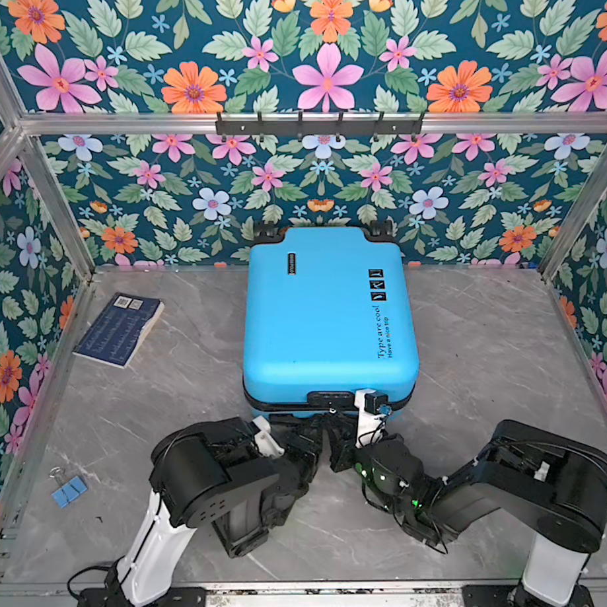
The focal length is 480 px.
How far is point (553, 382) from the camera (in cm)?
101.9
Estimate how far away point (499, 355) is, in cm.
106.5
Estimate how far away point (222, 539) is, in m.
0.708
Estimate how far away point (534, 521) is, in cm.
49.0
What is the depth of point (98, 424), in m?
0.963
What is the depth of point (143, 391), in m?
1.008
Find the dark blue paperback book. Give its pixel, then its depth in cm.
(112, 339), 107.5 cm
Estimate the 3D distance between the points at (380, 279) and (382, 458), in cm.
34.6
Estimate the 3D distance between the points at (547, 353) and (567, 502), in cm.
66.3
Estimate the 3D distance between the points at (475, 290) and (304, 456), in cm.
64.0
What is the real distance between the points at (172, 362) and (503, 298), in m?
0.790
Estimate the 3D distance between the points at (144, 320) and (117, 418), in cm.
23.6
